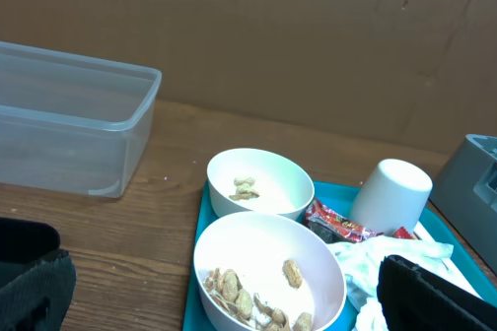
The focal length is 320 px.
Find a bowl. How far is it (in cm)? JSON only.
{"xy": [284, 186], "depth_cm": 39.4}
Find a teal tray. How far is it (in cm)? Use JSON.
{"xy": [337, 194], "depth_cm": 42.6}
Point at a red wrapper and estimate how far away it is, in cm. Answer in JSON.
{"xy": [330, 226], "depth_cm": 33.7}
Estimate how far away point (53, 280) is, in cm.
8.4
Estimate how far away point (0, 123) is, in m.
0.298
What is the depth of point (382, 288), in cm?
9.4
